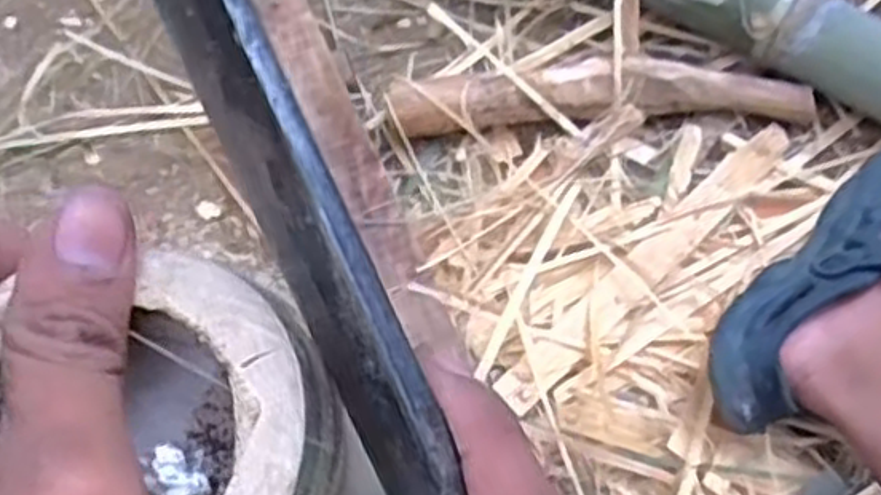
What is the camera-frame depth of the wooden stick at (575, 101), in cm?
82.9
